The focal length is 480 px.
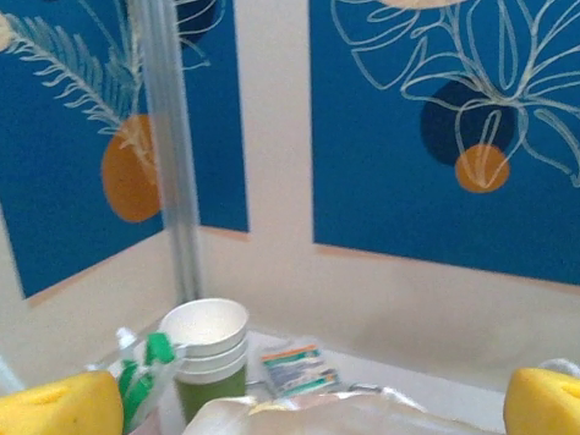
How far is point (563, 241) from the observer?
21.89 inches

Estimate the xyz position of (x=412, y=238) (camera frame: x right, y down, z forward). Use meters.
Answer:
(0.166, 0.029, 0.644)

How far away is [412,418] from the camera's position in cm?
19.6

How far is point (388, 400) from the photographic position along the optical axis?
197 millimetres

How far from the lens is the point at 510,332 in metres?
0.618

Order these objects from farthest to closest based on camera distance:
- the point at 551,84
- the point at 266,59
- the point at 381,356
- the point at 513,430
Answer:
the point at 381,356 > the point at 266,59 > the point at 551,84 > the point at 513,430

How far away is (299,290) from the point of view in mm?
756

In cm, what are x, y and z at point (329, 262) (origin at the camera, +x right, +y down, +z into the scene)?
(5.9, 6.6, 71.5)

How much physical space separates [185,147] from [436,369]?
508mm

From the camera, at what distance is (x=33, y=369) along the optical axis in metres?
0.614

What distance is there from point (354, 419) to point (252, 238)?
574mm

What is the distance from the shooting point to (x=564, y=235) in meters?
0.553

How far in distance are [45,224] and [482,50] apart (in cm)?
56.3

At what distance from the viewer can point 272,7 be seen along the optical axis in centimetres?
63.8

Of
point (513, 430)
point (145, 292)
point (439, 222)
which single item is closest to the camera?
point (513, 430)

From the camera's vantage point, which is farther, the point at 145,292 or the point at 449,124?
the point at 145,292

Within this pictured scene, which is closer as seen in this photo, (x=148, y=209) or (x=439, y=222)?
(x=439, y=222)

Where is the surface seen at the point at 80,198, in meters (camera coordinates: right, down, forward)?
(-0.278, -0.025, 0.644)

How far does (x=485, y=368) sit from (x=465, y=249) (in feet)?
0.570

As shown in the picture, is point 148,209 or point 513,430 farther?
point 148,209

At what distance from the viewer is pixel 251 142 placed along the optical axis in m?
0.718

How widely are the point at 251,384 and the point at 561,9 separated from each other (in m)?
0.558

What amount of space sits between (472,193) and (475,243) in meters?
0.066
